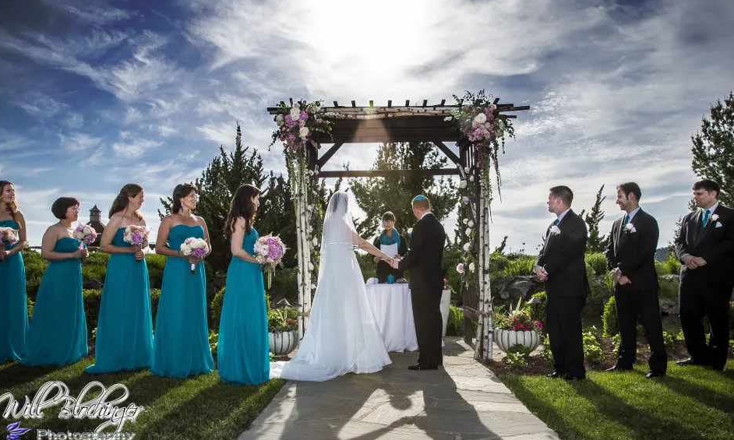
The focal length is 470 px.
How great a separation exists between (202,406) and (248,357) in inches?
40.9

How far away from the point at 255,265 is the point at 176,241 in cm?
119

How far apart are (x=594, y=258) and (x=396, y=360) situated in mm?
13980

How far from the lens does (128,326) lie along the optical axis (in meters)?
6.25

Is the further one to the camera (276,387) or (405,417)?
(276,387)

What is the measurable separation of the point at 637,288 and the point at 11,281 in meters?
8.74

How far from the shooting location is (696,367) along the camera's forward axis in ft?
20.7

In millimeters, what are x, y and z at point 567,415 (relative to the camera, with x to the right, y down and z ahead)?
(1899, 1850, 4472)

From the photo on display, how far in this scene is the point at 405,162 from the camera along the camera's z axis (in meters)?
18.4

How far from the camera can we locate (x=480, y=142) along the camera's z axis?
7.54 m

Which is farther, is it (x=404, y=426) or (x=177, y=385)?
(x=177, y=385)

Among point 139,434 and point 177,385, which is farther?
point 177,385

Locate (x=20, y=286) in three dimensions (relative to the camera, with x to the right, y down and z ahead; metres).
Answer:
(-5.13, 0.98, 6.98)

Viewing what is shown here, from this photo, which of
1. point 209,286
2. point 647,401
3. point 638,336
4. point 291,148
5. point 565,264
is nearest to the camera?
point 647,401

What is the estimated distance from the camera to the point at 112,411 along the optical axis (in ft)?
14.2

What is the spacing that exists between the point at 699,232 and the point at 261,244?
5886 millimetres

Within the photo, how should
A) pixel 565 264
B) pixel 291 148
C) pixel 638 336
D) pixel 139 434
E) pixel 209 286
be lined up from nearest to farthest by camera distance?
1. pixel 139 434
2. pixel 565 264
3. pixel 291 148
4. pixel 638 336
5. pixel 209 286

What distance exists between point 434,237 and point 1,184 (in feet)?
20.9

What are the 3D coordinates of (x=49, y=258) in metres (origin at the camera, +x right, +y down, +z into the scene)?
(-4.45, 0.53, 6.61)

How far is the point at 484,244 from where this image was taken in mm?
7628

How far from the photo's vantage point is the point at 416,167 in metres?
17.8

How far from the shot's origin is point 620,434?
3985 millimetres

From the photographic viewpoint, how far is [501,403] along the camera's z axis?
496 cm
